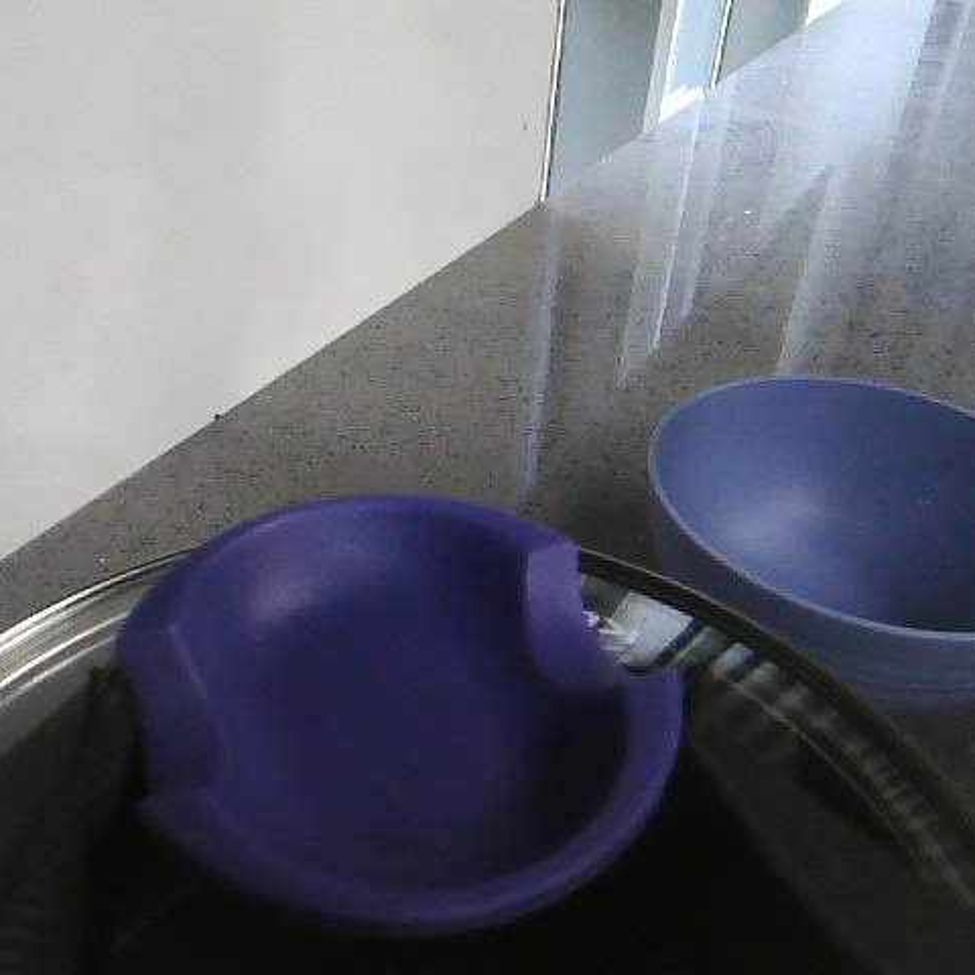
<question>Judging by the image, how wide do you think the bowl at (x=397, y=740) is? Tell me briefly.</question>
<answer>I'd put it at 5.1 centimeters.</answer>
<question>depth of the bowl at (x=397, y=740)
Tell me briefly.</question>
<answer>Close to 10.0 centimeters.</answer>
